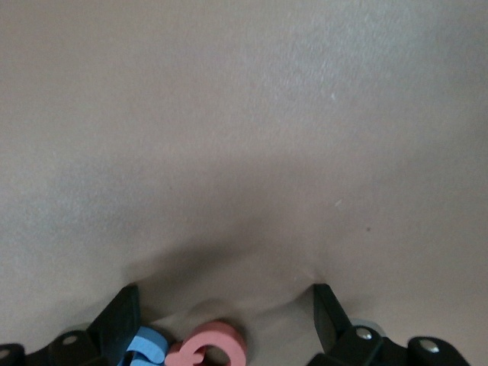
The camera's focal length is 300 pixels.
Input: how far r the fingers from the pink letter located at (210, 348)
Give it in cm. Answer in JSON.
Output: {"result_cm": 2.9}
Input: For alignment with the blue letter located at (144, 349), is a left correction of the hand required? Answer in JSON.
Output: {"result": true}
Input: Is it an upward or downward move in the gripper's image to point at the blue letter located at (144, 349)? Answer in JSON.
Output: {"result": "down"}
